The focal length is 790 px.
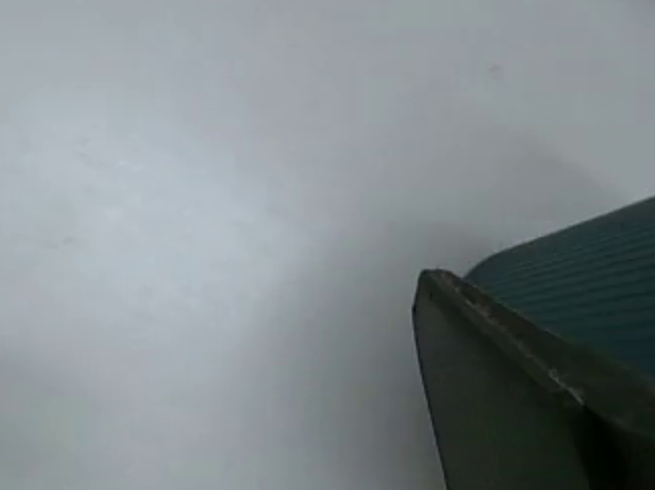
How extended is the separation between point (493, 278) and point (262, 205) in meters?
0.135

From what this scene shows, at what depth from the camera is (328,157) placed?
0.478 meters

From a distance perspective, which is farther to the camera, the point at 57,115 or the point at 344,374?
the point at 344,374

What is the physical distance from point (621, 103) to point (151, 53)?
1.104ft

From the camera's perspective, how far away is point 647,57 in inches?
23.56

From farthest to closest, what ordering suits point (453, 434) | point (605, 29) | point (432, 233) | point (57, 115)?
point (605, 29) > point (432, 233) > point (57, 115) > point (453, 434)

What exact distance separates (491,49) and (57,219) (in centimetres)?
31.0

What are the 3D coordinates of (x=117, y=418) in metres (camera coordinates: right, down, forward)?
(-0.109, 0.090, 0.405)

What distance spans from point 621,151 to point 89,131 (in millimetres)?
365

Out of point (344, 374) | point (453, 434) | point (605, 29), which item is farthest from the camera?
point (605, 29)

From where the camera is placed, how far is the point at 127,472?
1.324ft

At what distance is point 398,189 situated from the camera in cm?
49.4

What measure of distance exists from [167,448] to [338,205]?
17.0 centimetres

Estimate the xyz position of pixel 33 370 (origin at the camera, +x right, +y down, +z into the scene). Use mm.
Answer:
(-150, 65, 391)

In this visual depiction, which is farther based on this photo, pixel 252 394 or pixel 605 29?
pixel 605 29

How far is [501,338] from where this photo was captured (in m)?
0.110

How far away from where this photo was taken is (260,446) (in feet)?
1.425

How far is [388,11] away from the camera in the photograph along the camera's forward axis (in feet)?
1.681

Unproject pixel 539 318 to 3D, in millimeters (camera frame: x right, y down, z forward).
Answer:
(97, 33, 384)

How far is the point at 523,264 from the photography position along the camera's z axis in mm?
435

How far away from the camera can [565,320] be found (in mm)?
363

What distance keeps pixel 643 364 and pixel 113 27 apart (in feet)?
1.038
